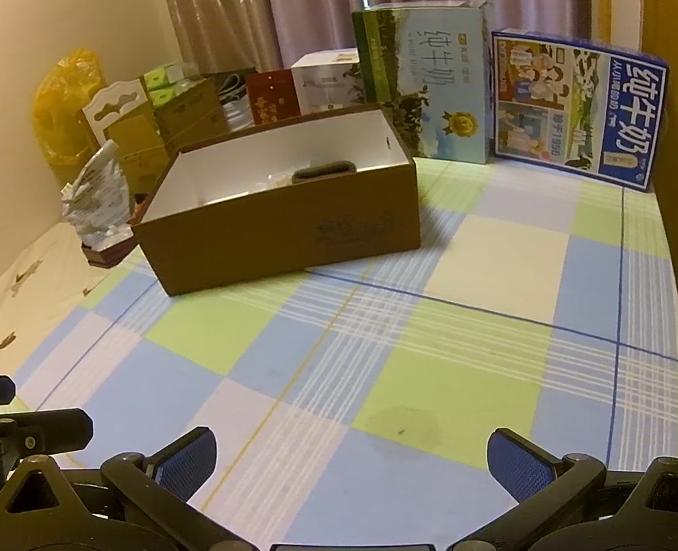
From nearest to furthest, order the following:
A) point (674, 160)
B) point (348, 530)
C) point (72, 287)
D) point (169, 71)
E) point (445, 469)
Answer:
1. point (348, 530)
2. point (445, 469)
3. point (674, 160)
4. point (72, 287)
5. point (169, 71)

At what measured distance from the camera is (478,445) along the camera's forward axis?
1.009 feet

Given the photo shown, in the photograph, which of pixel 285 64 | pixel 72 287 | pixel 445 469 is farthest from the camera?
pixel 285 64

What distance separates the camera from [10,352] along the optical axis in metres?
0.97

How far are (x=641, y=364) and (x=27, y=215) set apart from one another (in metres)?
2.04

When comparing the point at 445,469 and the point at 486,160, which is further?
the point at 486,160

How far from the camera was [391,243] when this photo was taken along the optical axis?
19.92 inches

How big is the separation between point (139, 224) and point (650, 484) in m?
0.51

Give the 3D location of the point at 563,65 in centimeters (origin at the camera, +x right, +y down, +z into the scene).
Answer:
(33.2, -33.3, 50.8)

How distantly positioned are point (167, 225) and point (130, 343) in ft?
0.51

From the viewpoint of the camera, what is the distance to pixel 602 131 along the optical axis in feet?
1.75

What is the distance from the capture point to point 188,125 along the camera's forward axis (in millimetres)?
1365

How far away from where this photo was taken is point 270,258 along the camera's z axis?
506 mm

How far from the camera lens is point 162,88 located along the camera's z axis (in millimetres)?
1446

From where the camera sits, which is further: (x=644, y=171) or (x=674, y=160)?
(x=674, y=160)

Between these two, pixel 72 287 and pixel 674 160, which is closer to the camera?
pixel 674 160

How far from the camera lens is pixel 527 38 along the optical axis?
51.3 cm

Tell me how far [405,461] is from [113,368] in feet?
1.18

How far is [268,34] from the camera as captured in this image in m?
1.57

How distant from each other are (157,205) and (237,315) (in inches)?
8.22

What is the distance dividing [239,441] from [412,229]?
1.014ft

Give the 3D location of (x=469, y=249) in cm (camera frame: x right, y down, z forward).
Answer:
(16.1, -3.4, 49.9)

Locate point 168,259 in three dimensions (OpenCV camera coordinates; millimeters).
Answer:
(-212, -25, 490)
